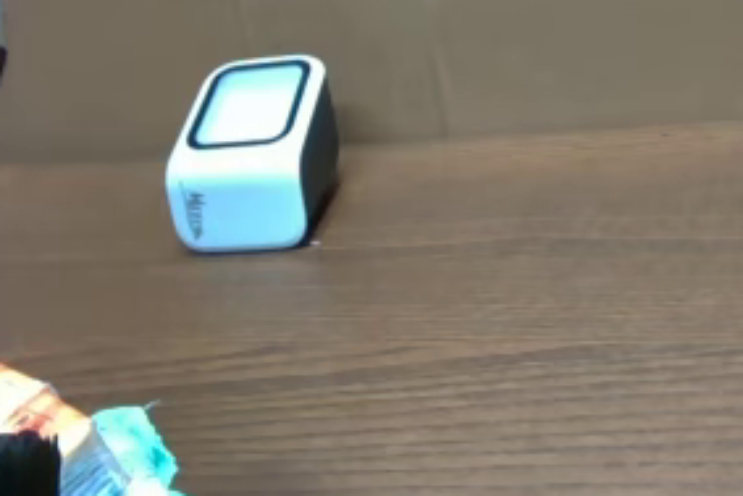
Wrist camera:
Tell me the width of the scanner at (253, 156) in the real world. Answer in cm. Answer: 10.6
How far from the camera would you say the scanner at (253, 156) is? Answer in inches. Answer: 20.4
